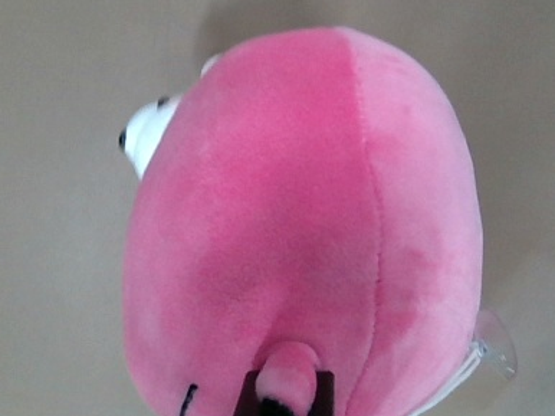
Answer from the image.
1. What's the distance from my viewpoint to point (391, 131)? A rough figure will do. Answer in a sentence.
The camera sees point (391, 131) at a depth of 17 cm.
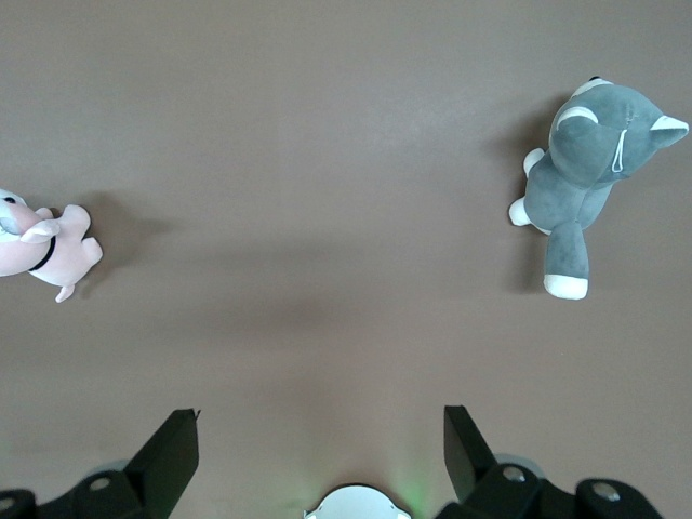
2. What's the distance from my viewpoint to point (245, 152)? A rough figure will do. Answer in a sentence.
The camera sees point (245, 152) at a depth of 62 cm.
